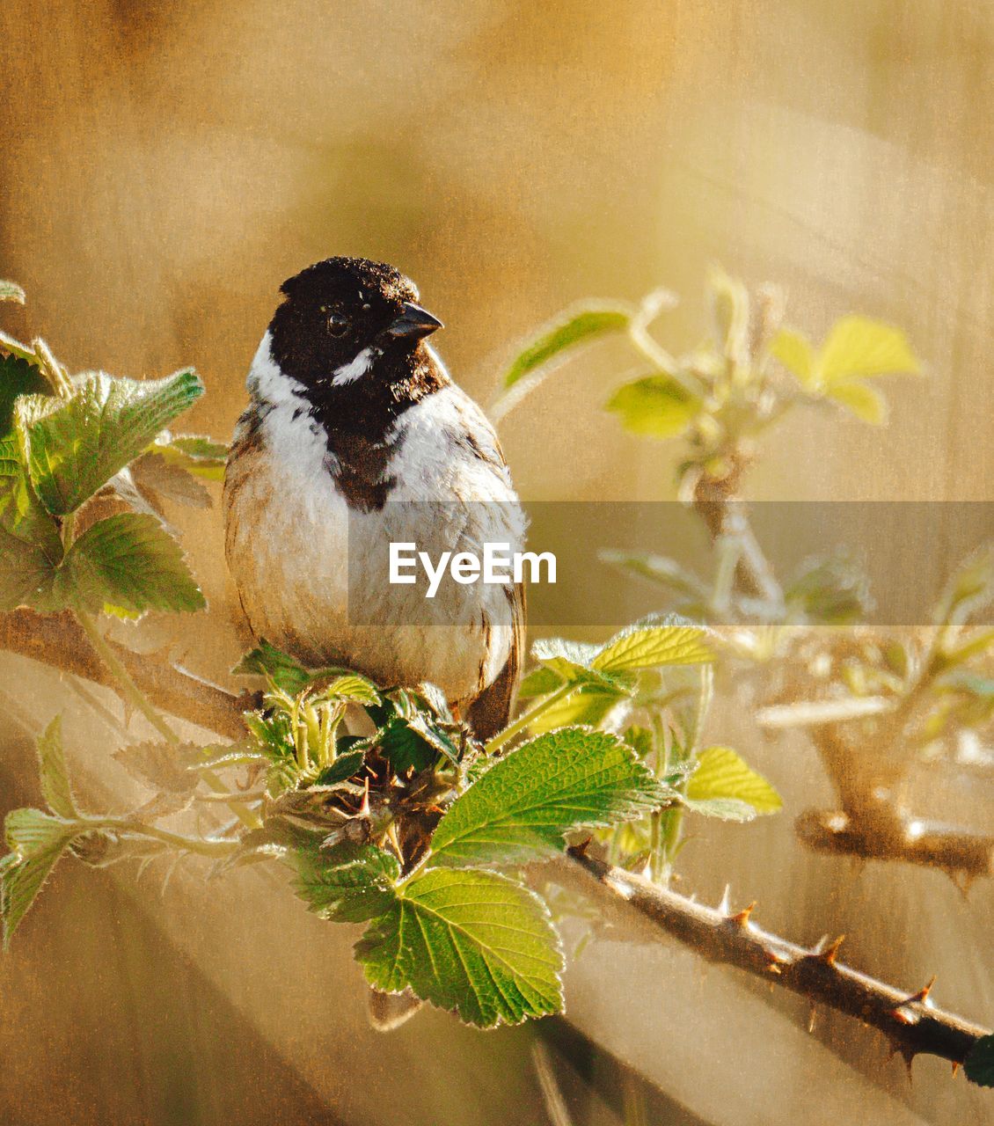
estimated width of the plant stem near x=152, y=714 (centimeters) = 0.2
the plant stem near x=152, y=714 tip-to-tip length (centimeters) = 5.2
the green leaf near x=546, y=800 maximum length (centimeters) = 3.8
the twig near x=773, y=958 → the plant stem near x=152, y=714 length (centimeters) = 12.7
